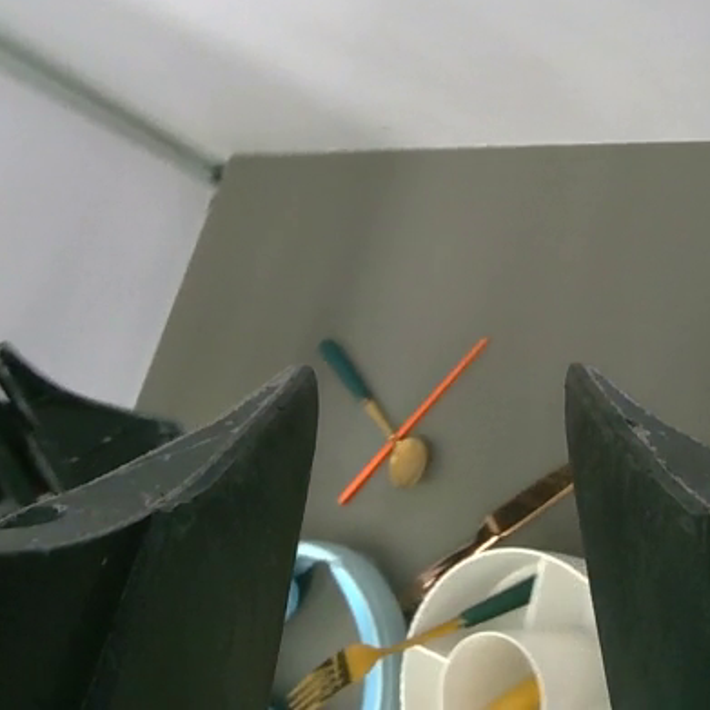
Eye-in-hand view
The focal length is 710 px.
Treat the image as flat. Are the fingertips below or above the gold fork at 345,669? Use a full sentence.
In the image, the fingertips are above the gold fork at 345,669.

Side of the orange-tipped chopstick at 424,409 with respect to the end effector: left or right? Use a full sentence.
Relative to my fingers, the orange-tipped chopstick at 424,409 is on my left.

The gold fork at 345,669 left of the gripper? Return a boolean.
True

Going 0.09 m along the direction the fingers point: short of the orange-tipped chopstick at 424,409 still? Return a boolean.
True

